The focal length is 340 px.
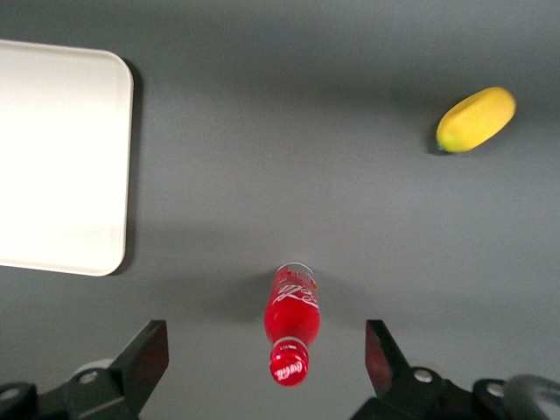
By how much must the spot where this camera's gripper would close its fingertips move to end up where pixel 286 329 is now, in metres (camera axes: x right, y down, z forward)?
(0.012, 0.041, 0.110)

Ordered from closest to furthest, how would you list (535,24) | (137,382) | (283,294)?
1. (137,382)
2. (283,294)
3. (535,24)

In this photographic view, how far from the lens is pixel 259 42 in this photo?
0.39m

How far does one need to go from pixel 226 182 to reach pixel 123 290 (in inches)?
7.49

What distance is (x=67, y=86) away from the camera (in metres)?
0.40

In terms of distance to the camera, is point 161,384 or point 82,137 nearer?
point 82,137

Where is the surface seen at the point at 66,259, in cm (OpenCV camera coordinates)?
(-27.4, 6.2, 42.0)

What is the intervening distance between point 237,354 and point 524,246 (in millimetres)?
380

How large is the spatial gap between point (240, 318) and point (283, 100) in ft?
0.89

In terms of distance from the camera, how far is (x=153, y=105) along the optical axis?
0.40 meters

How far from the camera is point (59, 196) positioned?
41.1cm

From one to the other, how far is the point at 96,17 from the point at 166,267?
30.5 centimetres

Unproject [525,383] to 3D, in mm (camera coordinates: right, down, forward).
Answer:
(157, 113, 218)

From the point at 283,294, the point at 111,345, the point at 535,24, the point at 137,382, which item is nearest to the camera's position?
the point at 137,382

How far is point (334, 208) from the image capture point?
40.6 centimetres

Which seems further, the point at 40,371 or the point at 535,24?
the point at 40,371

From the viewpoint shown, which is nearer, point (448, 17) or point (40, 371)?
point (448, 17)

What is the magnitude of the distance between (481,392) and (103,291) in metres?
0.44

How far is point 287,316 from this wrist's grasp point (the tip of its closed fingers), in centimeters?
13.1

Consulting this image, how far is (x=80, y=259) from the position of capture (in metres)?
0.42

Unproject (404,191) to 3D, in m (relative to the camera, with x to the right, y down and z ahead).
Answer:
(0.144, -0.023, 0.402)

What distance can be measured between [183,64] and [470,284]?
0.44 metres

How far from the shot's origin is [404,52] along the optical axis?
38.4 centimetres

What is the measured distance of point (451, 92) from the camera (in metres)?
0.39

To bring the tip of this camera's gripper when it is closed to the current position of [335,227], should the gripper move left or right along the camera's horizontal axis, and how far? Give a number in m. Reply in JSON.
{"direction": "right", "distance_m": 0.072}

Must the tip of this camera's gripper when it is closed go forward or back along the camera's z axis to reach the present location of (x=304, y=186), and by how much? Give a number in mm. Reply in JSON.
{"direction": "forward", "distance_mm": 249}

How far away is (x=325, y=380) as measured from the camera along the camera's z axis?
43.2cm
